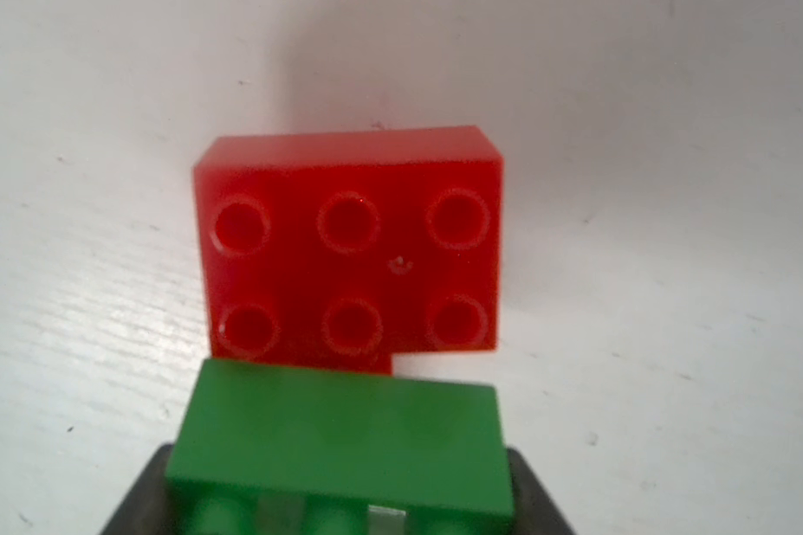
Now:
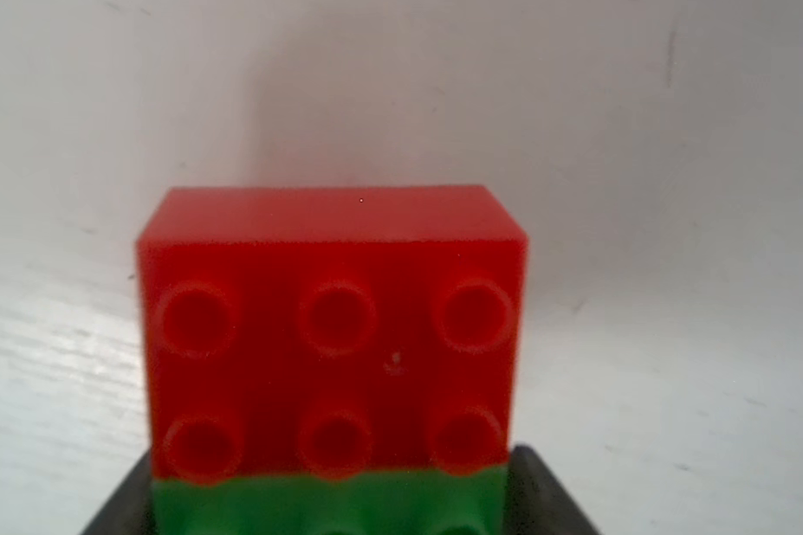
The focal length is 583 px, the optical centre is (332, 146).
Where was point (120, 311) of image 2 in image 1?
[185, 212]
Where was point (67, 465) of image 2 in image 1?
[137, 345]
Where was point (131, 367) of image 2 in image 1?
[192, 260]
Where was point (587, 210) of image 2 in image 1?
[595, 131]
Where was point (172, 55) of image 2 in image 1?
out of view
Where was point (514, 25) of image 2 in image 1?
out of view
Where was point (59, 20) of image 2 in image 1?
out of view
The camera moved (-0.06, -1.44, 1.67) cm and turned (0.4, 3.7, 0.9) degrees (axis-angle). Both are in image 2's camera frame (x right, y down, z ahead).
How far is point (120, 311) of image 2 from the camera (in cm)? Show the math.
Match in image 1: (185, 212)
Lens distortion: small, but non-square pixels can throw off triangulation
Estimated depth ≈ 10.9 cm
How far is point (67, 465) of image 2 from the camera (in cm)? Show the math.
Match in image 1: (137, 345)
Lens distortion: small, but non-square pixels can throw off triangulation
Estimated depth ≈ 11.6 cm
